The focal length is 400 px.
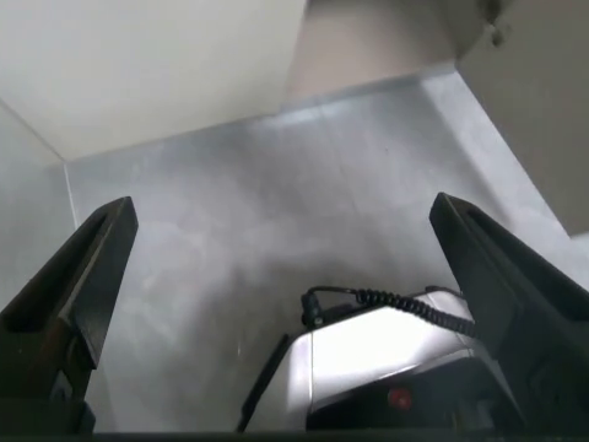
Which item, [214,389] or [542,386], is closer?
[542,386]

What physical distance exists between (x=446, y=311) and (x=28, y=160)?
2.021 feet

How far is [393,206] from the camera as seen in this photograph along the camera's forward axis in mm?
875

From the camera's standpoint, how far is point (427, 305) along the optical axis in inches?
21.68

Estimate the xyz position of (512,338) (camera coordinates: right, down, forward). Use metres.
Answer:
(0.054, 0.029, 0.104)

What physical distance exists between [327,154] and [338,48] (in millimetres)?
208

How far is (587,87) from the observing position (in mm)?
649

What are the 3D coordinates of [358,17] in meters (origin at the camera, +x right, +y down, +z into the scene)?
(0.126, -0.404, 0.812)

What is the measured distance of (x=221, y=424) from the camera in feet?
2.38

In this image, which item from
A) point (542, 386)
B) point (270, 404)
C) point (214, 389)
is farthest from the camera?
point (214, 389)

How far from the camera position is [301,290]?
79.6 centimetres

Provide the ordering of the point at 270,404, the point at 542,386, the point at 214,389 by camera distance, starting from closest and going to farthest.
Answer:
1. the point at 542,386
2. the point at 270,404
3. the point at 214,389

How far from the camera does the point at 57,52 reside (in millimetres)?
417

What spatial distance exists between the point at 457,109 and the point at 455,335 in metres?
0.59

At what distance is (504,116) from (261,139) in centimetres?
47.1

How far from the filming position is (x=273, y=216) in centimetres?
82.0

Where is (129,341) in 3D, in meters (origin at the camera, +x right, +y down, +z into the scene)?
(-0.312, 0.229, 0.725)

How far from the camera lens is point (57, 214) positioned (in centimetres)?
63.1

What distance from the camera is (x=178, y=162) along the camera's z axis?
79.9 cm

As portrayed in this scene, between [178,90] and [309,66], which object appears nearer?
[178,90]

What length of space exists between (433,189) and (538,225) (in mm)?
255

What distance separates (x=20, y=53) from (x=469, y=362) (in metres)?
0.66
